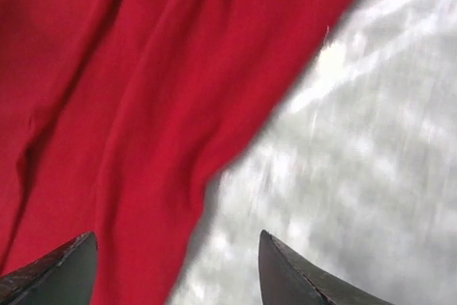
Input: Is the red cloth near x=111, y=84 found on the right side of the jaws from the camera's view?
Output: no
Input: How much reach is still needed along the approach axis to get level with the red cloth near x=111, y=84 in inches? No need to be exact.
Output: 6
